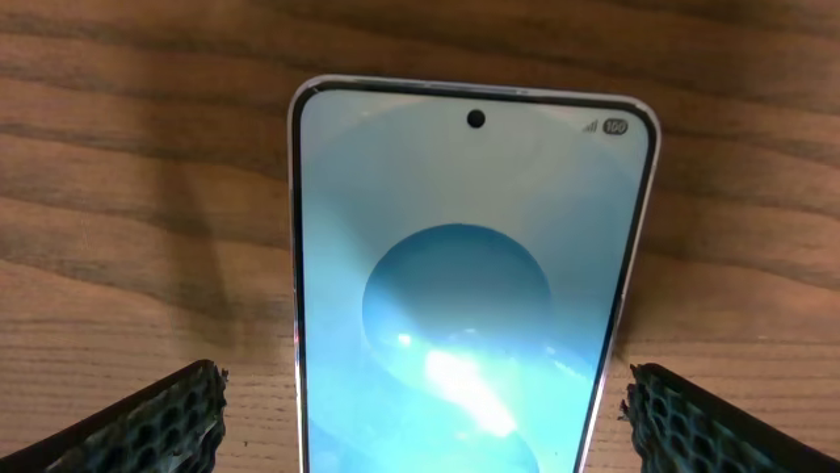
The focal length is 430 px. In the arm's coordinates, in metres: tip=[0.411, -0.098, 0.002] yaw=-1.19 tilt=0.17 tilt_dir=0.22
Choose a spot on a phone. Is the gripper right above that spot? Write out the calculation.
Phone: pixel (458, 263)
Where the gripper would land: (418, 378)
Gap right in the picture ≈ 0.008 m
Gap up in the picture ≈ 0.028 m
Picture right, in the arm's axes = (cos(yaw), sin(yaw)) = (cos(-1.19), sin(-1.19)) = (0.372, -0.928)
Picture up, in the arm's axes = (-sin(yaw), cos(yaw)) = (0.928, 0.372)
Move = gap right × picture right + gap up × picture up = 0.008 × (0.372, -0.928) + 0.028 × (0.928, 0.372) = (0.029, 0.003) m
Goal = tip + move = (0.411, -0.098) + (0.029, 0.003) = (0.440, -0.095) m
Distance to move = √(0.029² + 0.003²) = 0.029 m
Lined up (within 0.02 m)? 0.029 ≥ 0.02, so no
